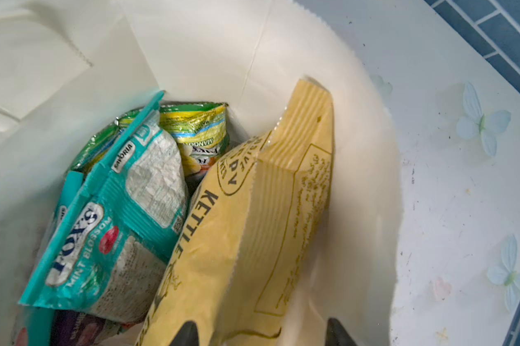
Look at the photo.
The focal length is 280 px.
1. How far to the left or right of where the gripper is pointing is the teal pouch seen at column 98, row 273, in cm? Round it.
Left by 9 centimetres.
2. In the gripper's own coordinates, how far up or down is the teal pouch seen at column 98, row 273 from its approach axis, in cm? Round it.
Down by 4 centimetres.
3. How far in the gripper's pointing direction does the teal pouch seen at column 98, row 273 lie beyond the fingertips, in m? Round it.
0.06 metres.
